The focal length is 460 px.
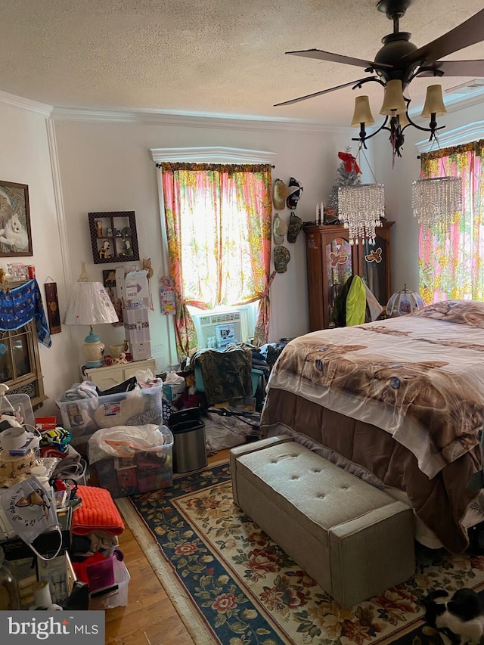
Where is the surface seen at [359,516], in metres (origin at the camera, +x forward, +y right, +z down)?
(2.02, 0.52, 0.85)

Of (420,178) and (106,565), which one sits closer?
(106,565)

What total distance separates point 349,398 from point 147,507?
4.57 feet

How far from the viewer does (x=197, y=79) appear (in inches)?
122

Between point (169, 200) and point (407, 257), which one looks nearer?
point (169, 200)

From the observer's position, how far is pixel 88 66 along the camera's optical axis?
109 inches

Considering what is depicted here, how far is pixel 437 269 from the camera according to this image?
15.0ft

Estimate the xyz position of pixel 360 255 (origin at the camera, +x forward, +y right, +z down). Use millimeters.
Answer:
(4828, 1239, -704)

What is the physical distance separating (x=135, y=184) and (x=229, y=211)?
3.00ft

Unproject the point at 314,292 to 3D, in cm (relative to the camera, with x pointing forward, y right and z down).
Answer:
(479, 75, -31)

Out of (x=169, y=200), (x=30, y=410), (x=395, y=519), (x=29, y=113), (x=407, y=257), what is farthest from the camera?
(x=407, y=257)

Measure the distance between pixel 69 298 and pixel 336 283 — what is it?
2594 millimetres

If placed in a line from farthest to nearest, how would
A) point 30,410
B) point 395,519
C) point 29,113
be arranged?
point 29,113 → point 30,410 → point 395,519

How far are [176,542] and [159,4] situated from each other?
2644mm

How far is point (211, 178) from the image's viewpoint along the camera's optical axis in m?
4.26

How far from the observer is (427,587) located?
2.04m

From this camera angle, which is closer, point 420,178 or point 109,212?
point 109,212

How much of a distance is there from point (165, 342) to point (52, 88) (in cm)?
216

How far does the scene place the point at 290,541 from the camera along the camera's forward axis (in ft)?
7.20

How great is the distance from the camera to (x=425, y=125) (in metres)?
4.71

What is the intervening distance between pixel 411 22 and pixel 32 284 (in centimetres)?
285

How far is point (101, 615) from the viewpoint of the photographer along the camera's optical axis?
64.8 inches

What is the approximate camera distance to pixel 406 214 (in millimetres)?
4844
